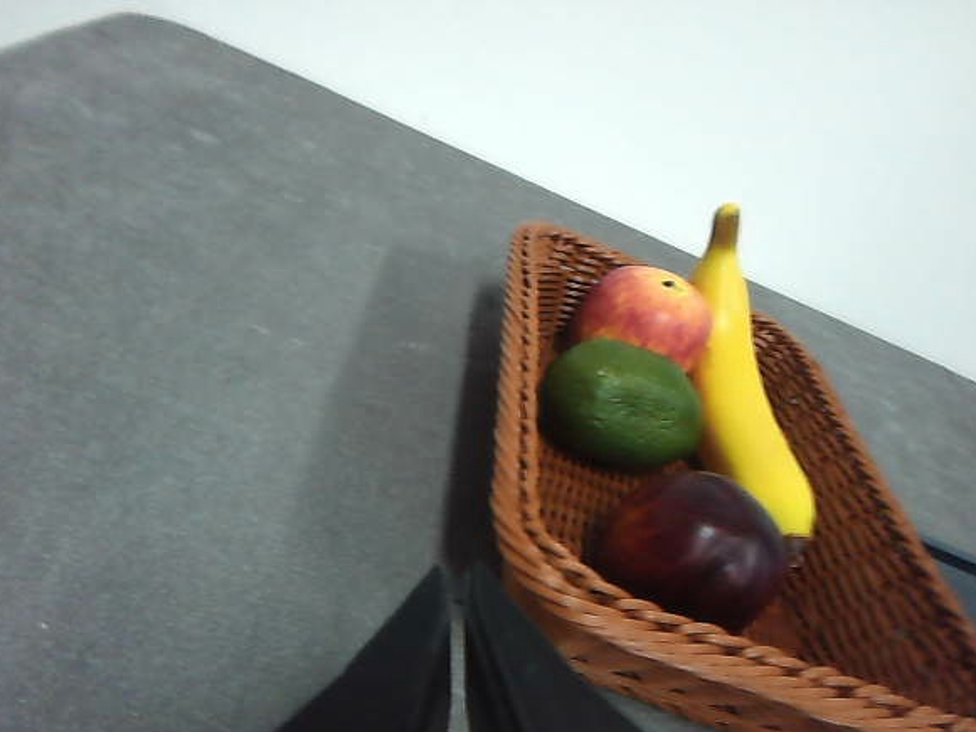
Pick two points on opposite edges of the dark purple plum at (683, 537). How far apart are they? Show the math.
True size ≈ 6.0 cm
Edges: (621, 508), (780, 583)
Size in the image = √((780 - 621)² + (583 - 508)²) = 176 px
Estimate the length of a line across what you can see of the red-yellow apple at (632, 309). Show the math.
True size ≈ 6.4 cm
Edges: (586, 297), (708, 329)
Size in the image = √((708 - 586)² + (329 - 297)²) = 126 px
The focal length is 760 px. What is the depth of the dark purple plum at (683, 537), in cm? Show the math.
Depth = focal length × true size / size in the image = 760 × 6.0 / 176 = 25.9 cm
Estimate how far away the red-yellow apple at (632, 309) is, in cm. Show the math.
Depth = focal length × true size / size in the image = 760 × 6.4 / 126 = 38.6 cm
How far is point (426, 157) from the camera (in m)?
0.644
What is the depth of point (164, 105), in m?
0.506
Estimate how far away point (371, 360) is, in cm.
37.5
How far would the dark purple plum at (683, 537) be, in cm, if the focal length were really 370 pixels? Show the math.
Depth = focal length × true size / size in the image = 370 × 6.0 / 176 = 12.6 cm
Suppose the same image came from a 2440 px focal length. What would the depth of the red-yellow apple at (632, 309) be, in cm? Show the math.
Depth = focal length × true size / size in the image = 2440 × 6.4 / 126 = 123.9 cm
